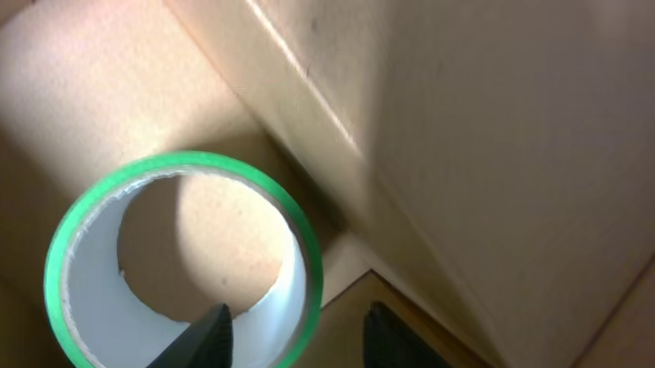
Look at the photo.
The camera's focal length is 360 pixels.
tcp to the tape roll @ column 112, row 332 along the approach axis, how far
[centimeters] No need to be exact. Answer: 3 cm
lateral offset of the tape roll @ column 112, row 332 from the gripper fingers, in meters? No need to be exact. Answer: left by 0.07 m
